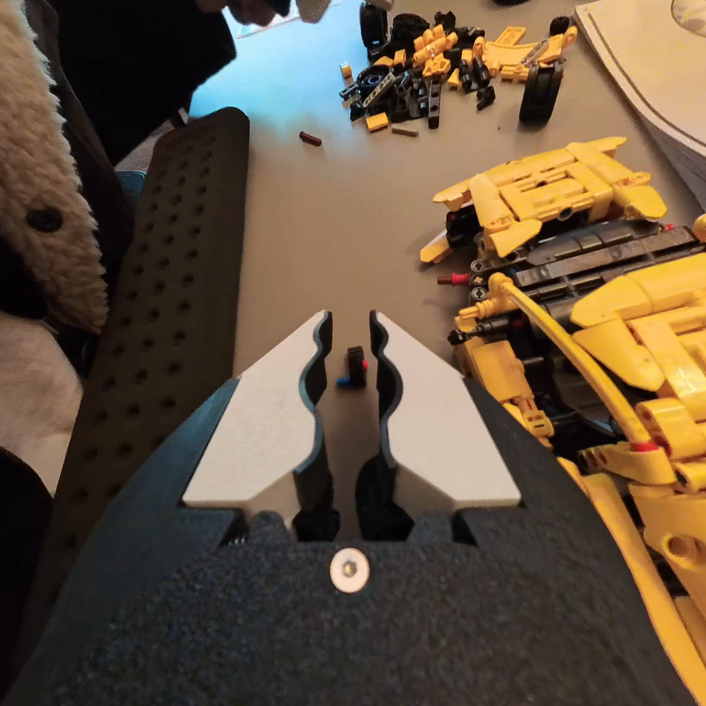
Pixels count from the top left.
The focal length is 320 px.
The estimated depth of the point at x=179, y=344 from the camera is 19.9 cm.
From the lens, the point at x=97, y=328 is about 22.3 cm away.
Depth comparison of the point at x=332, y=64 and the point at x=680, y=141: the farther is the point at x=332, y=64.
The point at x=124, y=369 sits 20.1 cm from the camera.
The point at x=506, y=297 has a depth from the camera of 13.3 cm.
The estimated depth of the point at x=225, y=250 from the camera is 23.1 cm.
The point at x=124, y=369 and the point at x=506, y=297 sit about 21.9 cm from each other.
